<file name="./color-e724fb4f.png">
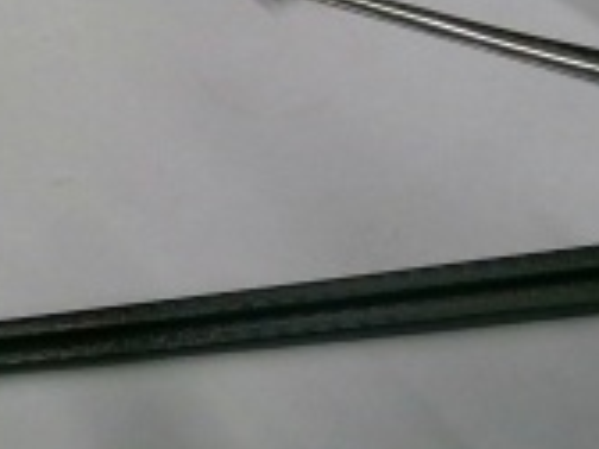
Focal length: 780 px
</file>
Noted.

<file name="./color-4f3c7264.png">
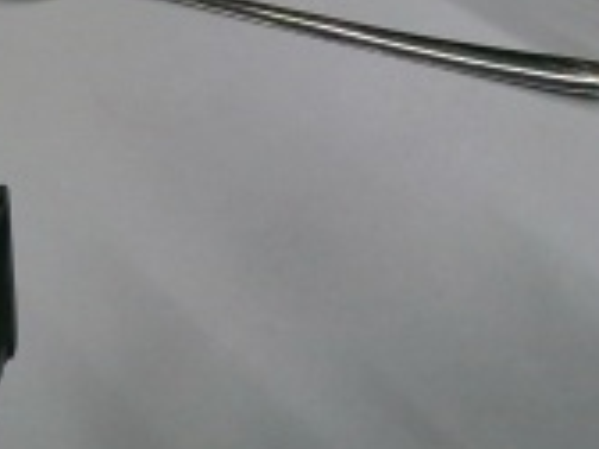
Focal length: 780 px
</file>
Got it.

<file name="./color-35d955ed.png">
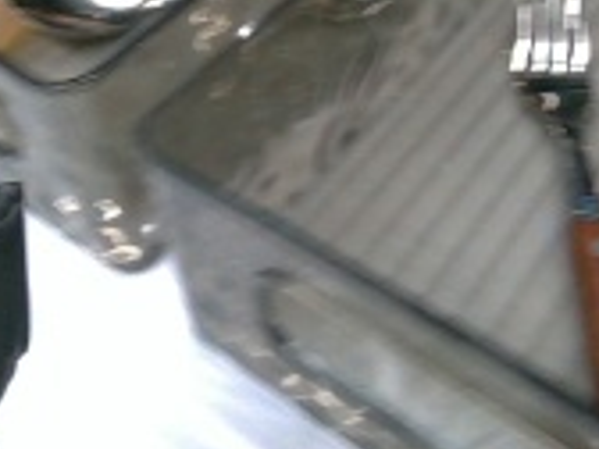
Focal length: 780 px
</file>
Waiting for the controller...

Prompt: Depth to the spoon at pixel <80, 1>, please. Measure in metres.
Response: Approx. 0.285 meters.

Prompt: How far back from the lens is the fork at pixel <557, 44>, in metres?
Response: Approx. 0.269 meters.

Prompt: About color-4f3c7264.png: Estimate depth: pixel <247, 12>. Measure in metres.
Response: Approx. 0.190 meters.

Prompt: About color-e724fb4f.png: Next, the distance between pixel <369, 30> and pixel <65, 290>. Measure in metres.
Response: Approx. 0.095 meters.

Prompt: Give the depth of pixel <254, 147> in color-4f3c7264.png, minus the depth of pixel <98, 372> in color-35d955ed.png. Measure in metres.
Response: -0.042 meters.

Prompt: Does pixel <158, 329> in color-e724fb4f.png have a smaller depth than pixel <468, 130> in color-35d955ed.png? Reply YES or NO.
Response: YES.

